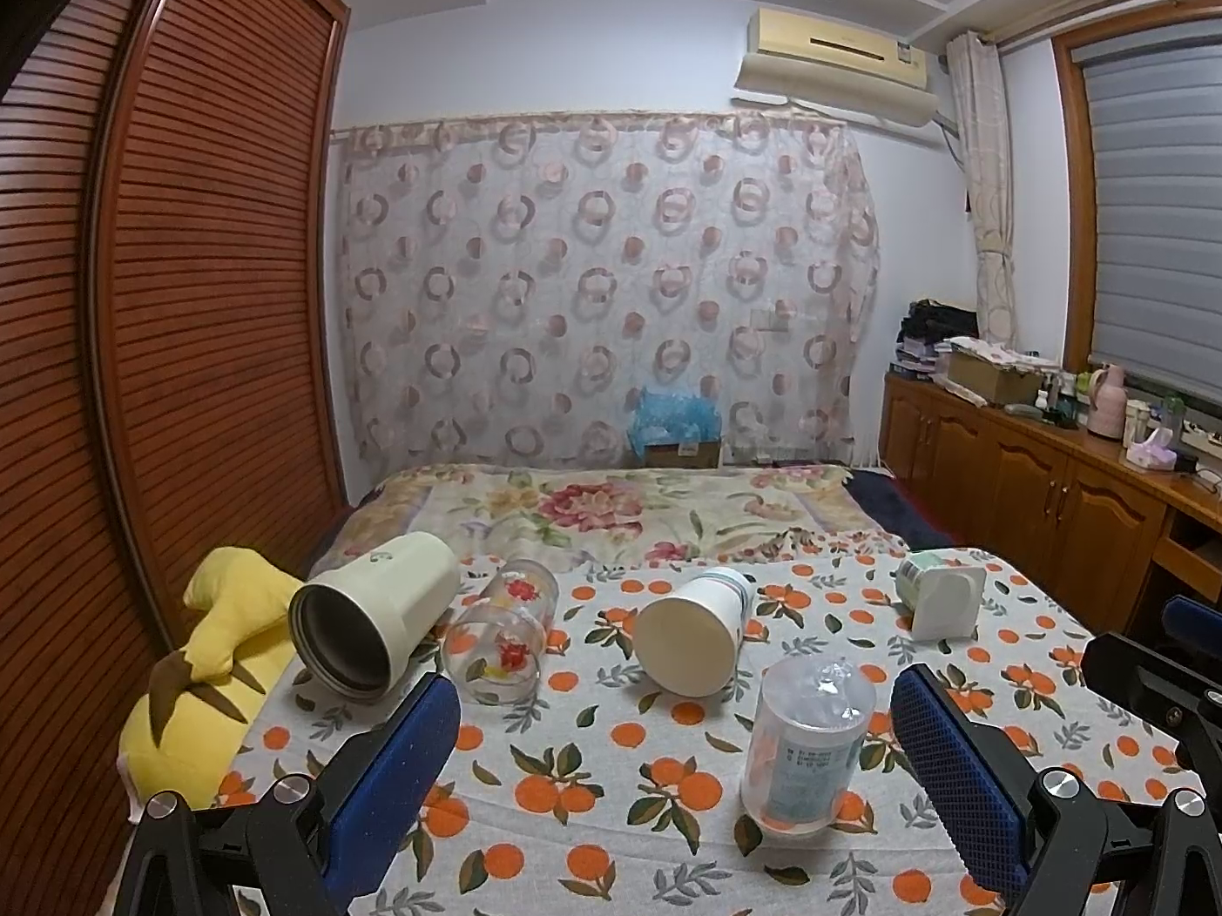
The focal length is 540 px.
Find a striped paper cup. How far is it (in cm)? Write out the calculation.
Pixel: (692, 632)
Edges: (633, 614), (742, 642)
Apparent size = √((742 - 633)² + (642 - 614)²) = 113 px
True size ≈ 7.1 cm
Depth = focal length × true size / apparent size = 540 × 7.1 / 113 = 33.9 cm
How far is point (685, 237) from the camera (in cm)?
197.3
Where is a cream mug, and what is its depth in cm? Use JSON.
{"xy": [374, 615], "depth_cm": 28.9}
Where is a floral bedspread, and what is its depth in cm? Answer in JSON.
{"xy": [610, 510], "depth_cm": 133.0}
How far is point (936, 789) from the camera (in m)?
0.086
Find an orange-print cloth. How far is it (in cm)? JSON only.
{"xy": [592, 872], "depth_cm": 21.9}
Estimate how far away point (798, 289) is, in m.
2.078
